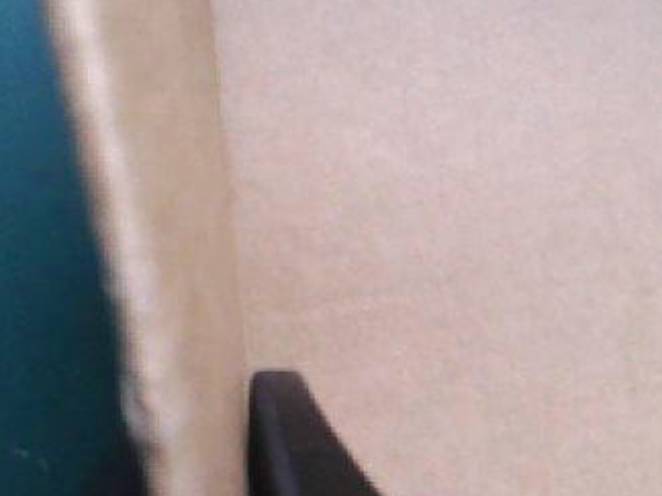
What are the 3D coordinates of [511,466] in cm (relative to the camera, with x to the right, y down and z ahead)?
(3.0, 3.6, 17.7)

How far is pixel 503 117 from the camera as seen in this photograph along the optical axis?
164 millimetres

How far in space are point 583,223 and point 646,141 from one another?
1.6 centimetres

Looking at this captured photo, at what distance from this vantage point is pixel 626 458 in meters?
0.178

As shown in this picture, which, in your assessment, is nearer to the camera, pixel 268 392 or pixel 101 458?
pixel 268 392

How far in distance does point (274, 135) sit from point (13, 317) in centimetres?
5.5

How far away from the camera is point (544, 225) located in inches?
6.63

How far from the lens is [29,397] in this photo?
6.77 inches

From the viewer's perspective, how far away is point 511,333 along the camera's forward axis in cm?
17.2

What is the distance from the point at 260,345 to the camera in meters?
0.166

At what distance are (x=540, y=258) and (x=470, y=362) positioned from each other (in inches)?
0.81

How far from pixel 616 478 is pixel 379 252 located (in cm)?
5.5

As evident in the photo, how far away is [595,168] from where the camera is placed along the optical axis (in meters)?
0.168

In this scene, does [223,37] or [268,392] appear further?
[223,37]

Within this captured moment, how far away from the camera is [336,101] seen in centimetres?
16.2

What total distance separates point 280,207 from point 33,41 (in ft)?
0.162

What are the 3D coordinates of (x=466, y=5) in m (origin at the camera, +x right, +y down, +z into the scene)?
(0.021, -0.038, 0.160)

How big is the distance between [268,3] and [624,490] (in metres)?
0.100

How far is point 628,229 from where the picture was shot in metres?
0.170

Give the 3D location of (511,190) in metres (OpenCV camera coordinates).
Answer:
(0.029, -0.009, 0.167)

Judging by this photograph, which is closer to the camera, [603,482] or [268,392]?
[268,392]
